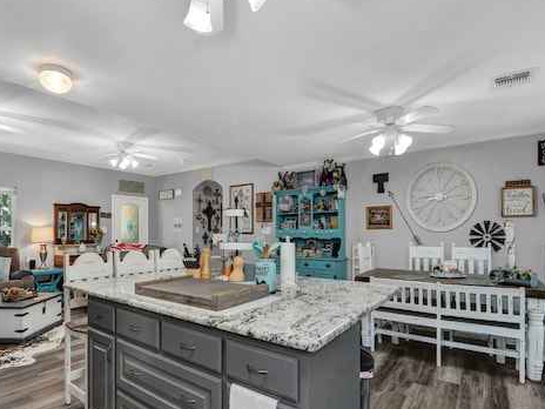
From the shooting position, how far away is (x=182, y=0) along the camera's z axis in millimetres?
1640

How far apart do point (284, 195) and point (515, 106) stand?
10.3 feet

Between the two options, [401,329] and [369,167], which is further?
[369,167]

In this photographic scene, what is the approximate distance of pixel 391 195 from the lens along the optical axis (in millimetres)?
4851

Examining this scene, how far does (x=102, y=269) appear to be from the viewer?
2.37m

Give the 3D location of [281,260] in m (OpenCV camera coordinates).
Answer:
(0.04, 0.32, 1.95)

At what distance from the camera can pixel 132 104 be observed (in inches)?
116

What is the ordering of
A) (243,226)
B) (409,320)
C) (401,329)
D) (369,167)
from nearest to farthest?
(409,320) → (401,329) → (369,167) → (243,226)

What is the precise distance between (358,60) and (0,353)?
13.4 feet

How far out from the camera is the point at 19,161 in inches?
210

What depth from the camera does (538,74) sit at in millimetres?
2549

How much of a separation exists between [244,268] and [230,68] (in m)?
1.38

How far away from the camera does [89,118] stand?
368cm

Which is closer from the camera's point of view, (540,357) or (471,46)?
(471,46)

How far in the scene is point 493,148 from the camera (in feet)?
13.9

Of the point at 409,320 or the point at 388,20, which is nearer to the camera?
the point at 388,20

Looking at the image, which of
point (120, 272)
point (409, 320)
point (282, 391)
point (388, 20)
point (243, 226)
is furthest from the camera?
point (243, 226)

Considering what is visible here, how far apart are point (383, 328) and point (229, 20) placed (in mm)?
3775

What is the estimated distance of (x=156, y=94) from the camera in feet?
9.09

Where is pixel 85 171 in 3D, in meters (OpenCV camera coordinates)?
(-3.57, -0.63, 6.24)

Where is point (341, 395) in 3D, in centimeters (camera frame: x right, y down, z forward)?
(27, 75, 135)

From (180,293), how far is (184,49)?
1.48 metres

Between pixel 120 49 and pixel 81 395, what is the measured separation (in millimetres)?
2239
